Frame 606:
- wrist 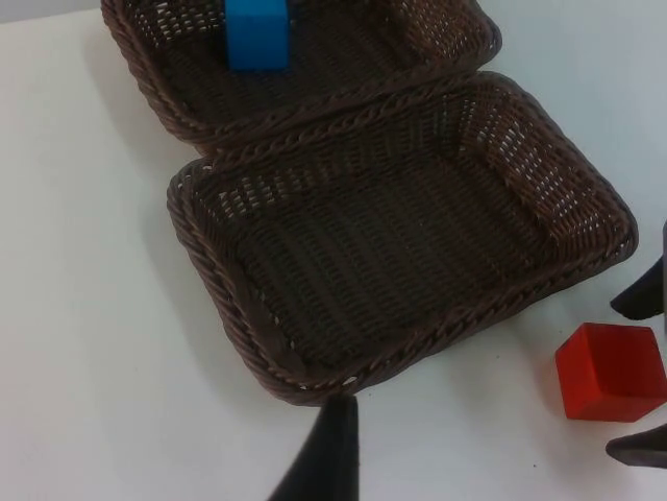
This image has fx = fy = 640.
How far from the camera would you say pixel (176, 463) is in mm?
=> 393 millimetres
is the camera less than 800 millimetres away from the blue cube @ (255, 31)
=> Yes
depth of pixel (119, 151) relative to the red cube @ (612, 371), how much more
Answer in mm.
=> 111 millimetres
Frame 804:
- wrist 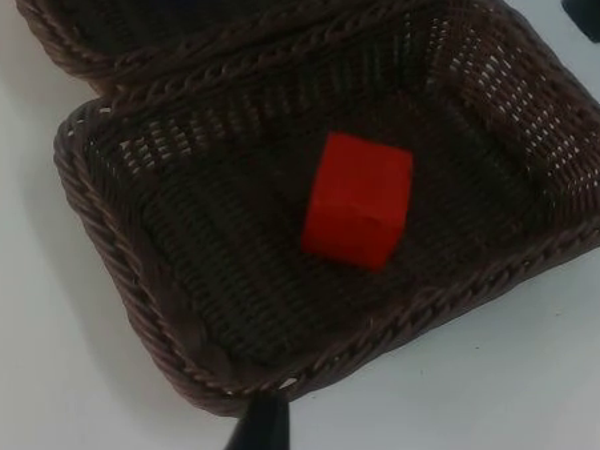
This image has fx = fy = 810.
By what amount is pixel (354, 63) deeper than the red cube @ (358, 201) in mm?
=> 81 millimetres
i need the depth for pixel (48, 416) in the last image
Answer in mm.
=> 407 millimetres
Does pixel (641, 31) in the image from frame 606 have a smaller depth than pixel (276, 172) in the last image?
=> No
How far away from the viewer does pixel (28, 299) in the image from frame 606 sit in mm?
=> 441 millimetres
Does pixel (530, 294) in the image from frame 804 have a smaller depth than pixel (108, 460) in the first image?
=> No
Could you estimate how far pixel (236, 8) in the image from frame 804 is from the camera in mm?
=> 552 millimetres
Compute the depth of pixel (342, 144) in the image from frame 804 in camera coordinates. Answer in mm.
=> 443 millimetres
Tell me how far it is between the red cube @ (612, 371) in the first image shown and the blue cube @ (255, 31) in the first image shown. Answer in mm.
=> 371 millimetres
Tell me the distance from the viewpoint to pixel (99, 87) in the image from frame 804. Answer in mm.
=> 446 millimetres
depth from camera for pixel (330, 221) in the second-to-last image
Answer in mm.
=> 487 millimetres
